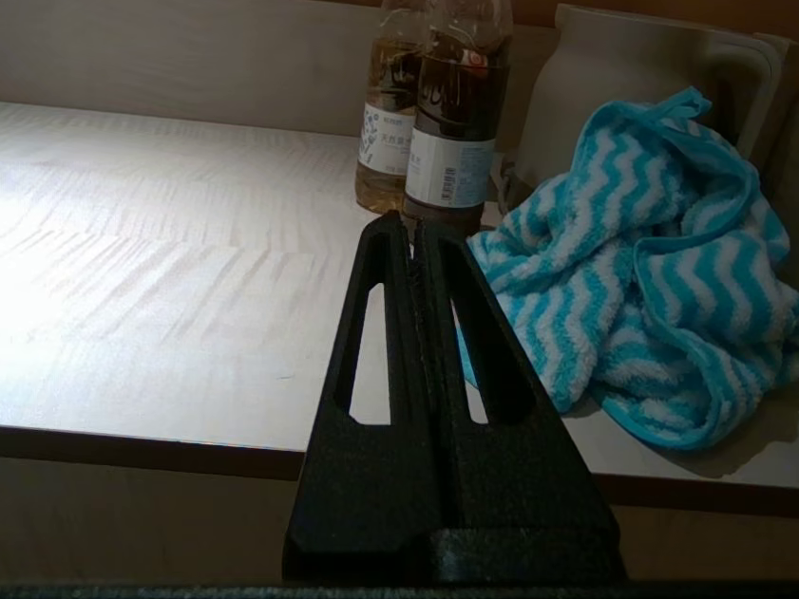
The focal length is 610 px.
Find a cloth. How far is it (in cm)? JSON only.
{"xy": [650, 269], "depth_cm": 33.8}
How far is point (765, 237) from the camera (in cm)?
36.7
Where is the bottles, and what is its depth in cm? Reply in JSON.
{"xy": [455, 98], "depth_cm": 43.8}
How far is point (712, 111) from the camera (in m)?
0.441
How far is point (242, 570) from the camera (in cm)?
32.0
